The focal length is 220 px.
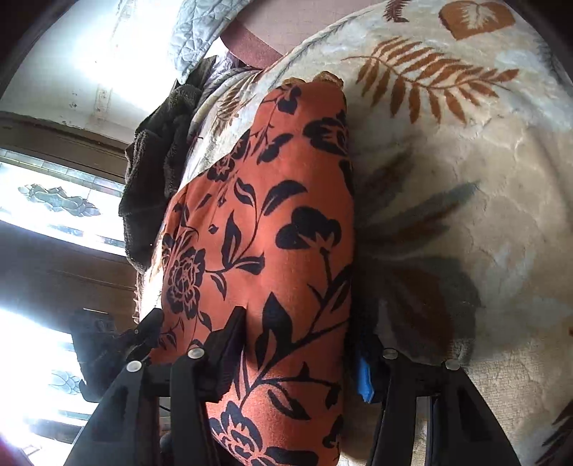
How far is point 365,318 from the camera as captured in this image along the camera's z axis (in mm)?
119

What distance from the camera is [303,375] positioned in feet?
0.27

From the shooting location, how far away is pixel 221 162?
0.20 metres

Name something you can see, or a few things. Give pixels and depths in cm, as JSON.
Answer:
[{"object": "garment", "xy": [271, 222], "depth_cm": 10.9}]

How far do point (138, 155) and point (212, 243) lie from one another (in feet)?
1.64

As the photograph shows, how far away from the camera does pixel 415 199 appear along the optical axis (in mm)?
111

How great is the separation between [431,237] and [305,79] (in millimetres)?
260

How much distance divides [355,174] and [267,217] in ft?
0.25

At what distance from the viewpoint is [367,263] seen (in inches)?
4.97

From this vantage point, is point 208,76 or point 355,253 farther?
point 208,76

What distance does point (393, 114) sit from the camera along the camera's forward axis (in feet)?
0.43

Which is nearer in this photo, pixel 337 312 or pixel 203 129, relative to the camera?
pixel 337 312

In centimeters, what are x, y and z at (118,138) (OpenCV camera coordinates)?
(-93.3, -62.1, 79.6)

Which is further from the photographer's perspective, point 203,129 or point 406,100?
point 203,129

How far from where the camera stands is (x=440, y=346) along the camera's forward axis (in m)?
0.08

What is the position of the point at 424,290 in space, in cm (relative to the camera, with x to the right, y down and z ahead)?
(7.0, 2.0, 9.8)

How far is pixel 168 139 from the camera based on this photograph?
48.1cm

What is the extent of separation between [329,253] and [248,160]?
0.10 m
